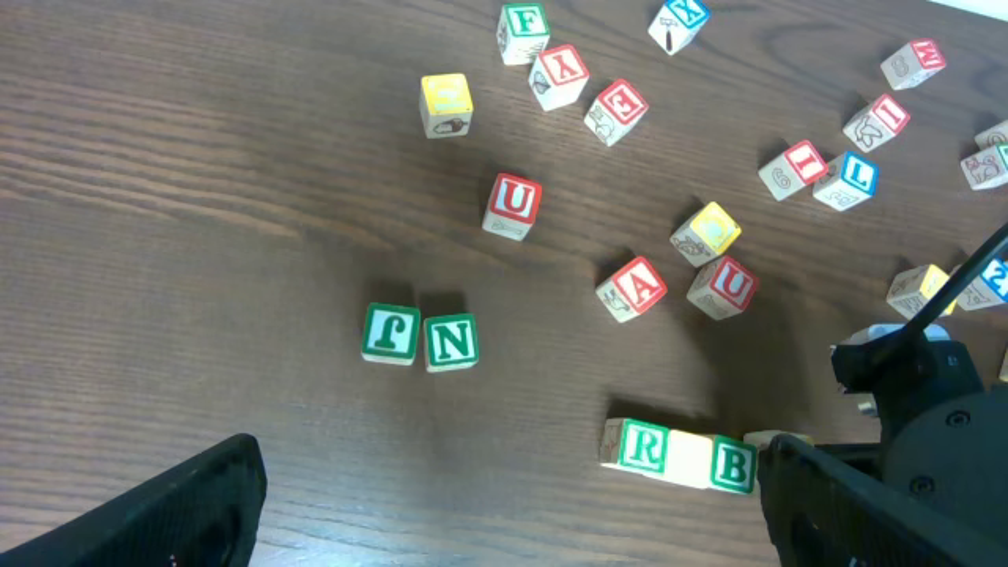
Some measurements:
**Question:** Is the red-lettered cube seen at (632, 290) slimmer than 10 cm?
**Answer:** Yep

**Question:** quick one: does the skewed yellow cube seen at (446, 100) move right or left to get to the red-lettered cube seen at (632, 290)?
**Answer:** Right

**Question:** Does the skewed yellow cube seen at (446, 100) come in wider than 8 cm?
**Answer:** Nope

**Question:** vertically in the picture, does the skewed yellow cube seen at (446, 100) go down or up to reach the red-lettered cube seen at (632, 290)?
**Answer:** Down

